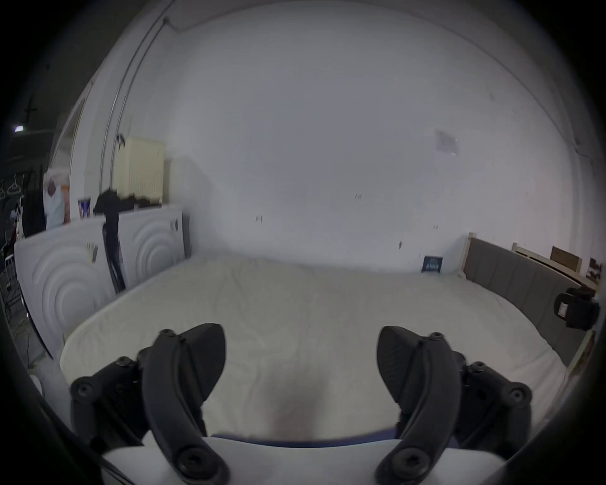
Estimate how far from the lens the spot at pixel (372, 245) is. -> 45.3in
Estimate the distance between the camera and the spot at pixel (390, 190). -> 41.7in
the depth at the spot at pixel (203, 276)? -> 32.2in
